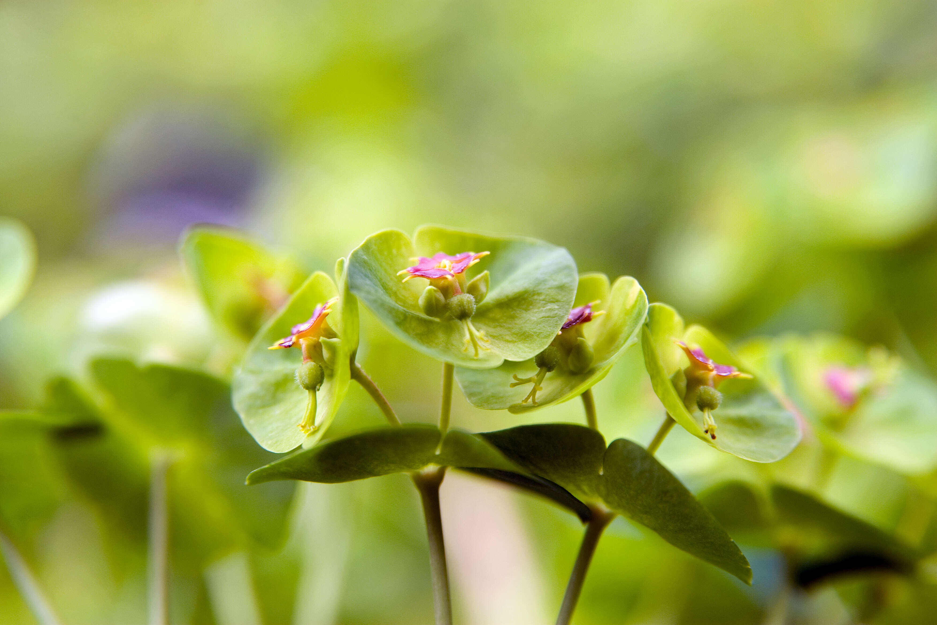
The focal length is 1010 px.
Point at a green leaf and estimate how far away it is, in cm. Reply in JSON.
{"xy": [384, 455], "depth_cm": 9.9}
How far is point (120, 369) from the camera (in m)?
0.128
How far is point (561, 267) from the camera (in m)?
0.108
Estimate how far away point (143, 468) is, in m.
0.144
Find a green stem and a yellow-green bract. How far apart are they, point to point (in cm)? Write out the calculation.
Green stem: at (446, 398), depth ≈ 10.4 cm
Yellow-green bract: at (496, 316), depth ≈ 10.9 cm
Gap in the image plane ≈ 1.0 cm
Depth gap = 10.9 - 10.4 = 0.5 cm
Straight-line distance = sqrt(gap in the image plane^2 + depth gap^2) = sqrt(1.0^2 + 0.5^2) = 1.1 cm
